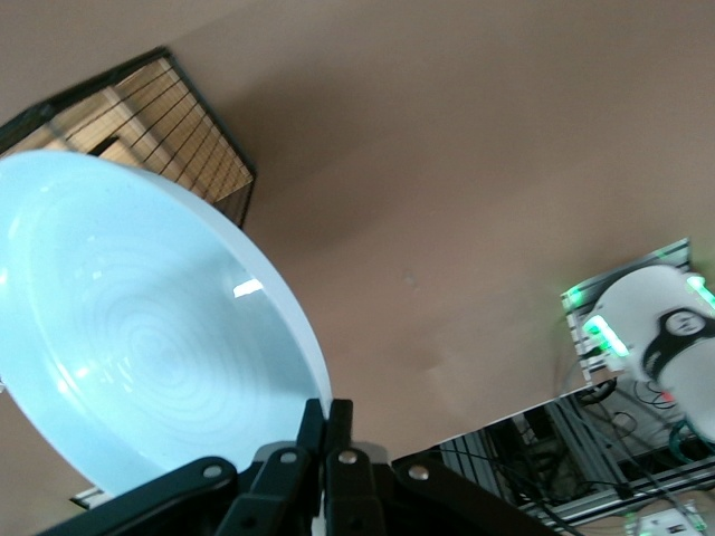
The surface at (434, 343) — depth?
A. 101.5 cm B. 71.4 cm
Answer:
B.
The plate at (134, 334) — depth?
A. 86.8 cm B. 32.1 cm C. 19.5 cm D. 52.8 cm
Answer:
C.
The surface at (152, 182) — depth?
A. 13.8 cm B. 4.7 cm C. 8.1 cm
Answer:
A.
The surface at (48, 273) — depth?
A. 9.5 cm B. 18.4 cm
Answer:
B.
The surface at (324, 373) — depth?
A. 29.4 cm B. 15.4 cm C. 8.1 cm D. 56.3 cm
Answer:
B.
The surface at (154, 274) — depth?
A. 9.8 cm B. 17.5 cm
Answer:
B.
